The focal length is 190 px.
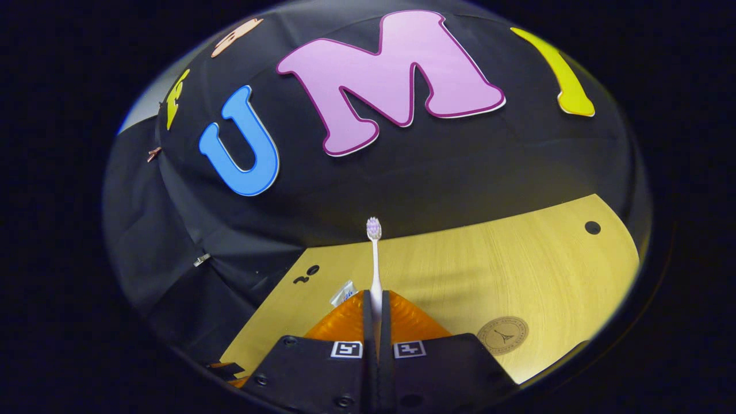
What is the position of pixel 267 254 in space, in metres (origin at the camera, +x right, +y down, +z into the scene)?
(-0.414, 0.196, 0.654)

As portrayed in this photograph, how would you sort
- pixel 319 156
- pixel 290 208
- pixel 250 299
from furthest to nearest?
1. pixel 250 299
2. pixel 290 208
3. pixel 319 156

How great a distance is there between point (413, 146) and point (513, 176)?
241 mm

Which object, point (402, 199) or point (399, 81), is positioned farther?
point (402, 199)

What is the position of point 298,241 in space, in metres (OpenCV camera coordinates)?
(-0.253, 0.117, 0.615)

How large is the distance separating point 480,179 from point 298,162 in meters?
0.409

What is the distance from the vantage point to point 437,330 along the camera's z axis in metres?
0.074

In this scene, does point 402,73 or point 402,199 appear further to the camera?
point 402,199

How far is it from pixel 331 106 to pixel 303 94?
7.0cm

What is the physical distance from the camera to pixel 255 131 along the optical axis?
33.9 cm

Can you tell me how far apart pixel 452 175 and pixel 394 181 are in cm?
12.5

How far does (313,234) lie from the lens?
59.0 cm

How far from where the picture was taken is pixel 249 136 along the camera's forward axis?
349 mm

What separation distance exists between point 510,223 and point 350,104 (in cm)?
49.3

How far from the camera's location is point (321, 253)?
0.668 meters

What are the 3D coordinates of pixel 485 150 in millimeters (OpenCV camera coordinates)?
(227, -137, 289)

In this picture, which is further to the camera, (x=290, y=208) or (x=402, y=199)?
(x=290, y=208)

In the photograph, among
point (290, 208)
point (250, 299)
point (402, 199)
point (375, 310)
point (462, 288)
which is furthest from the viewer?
point (250, 299)

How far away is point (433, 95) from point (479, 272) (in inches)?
15.78

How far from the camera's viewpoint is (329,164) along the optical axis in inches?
15.13

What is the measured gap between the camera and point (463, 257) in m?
0.385

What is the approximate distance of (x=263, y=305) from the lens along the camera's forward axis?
0.497 meters

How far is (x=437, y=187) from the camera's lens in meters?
0.380
